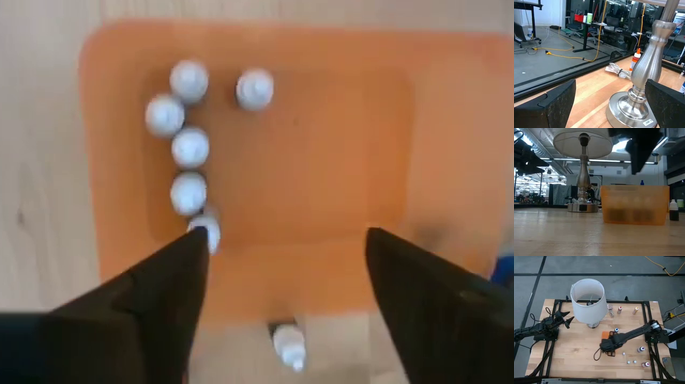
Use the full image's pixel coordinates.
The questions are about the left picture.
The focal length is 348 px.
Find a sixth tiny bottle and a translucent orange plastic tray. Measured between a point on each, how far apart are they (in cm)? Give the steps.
Sixth tiny bottle: pixel (289, 344), depth ≈ 19.7 cm
Translucent orange plastic tray: pixel (346, 139), depth ≈ 21.3 cm
Gap in the image plane ≈ 12.5 cm
Depth gap = 21.3 − 19.7 = 1.6 cm
Straight-line distance = √(gap in the image plane² + depth gap²) = √(12.5² + 1.6²) = 12.6 cm
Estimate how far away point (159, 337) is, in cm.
6.9
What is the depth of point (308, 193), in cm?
21.7
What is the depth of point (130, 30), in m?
0.180
